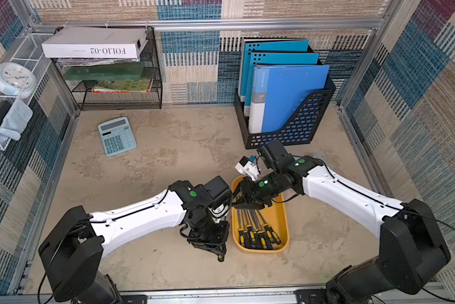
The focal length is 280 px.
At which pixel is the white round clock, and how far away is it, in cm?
(14, 79), 76.3 cm
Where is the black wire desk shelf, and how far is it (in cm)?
(97, 65), 82.0 cm
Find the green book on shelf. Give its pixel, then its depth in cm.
(127, 71), 103.2 cm
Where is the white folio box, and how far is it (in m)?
(130, 42), 0.787 m
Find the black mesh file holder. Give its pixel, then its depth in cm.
(298, 126), 100.8 cm
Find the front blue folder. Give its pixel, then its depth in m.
(278, 92), 0.940 m
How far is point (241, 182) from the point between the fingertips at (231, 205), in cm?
8.7
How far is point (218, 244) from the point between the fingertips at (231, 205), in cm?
15.9
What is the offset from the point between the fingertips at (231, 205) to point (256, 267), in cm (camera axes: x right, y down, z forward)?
7.7, 18.8, 1.8
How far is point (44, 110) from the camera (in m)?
1.05
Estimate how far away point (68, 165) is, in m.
1.05
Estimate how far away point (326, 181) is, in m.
0.57
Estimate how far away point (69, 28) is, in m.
0.93
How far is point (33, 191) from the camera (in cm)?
96.2
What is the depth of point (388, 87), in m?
0.98
